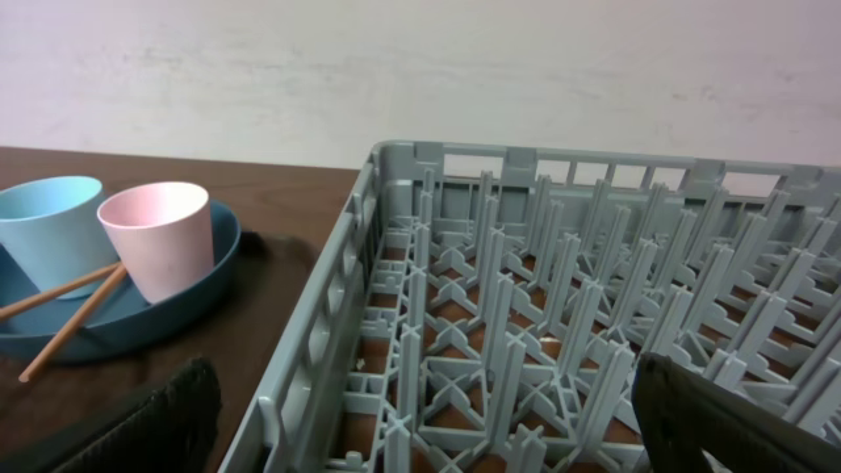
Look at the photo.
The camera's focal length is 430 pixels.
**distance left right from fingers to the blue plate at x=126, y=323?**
The left/right displacement of the blue plate at x=126, y=323 relative to the tool tip is 19.2cm left.

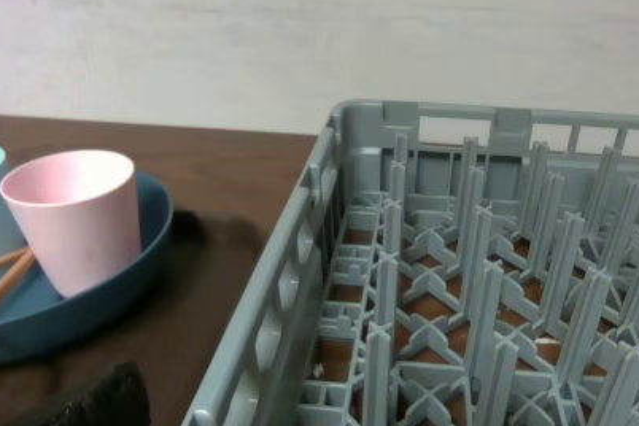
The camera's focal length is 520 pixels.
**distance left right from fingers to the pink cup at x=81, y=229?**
The left/right displacement of the pink cup at x=81, y=229 relative to the tool tip is 18.4cm left.

